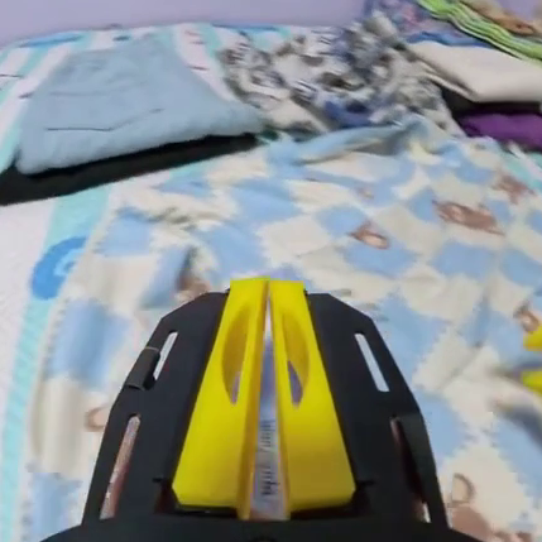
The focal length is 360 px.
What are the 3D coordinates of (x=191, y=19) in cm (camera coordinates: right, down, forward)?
(-34.1, -107.4, 128.1)

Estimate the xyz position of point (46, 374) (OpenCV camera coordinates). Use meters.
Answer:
(-0.179, 0.081, 0.242)

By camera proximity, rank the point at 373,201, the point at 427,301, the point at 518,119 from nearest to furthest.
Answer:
the point at 427,301 → the point at 373,201 → the point at 518,119

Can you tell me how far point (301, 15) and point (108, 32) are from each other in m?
0.848

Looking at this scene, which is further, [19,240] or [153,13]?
[153,13]

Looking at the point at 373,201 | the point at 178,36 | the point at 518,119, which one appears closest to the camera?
the point at 373,201

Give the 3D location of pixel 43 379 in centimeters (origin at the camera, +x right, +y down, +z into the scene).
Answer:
(-18.0, 8.4, 23.8)

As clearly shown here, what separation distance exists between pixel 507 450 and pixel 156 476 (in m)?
0.282

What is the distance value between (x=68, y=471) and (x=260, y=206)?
32.6 cm

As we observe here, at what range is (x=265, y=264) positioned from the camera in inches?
13.53

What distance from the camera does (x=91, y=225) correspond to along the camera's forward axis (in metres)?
0.387

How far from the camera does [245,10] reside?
1.314 metres

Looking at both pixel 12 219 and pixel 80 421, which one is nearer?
pixel 80 421

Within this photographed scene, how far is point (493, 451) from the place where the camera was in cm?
22.1

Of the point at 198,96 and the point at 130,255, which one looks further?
the point at 198,96

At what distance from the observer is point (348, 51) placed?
0.513m

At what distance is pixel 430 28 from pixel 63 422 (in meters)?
1.553

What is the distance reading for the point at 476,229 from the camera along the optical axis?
17.10 inches

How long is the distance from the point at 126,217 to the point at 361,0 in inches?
66.36

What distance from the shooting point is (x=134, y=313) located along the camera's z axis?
0.960 ft

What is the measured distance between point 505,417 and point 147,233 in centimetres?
38.3

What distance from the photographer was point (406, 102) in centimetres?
55.3

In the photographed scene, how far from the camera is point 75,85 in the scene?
53.7 cm
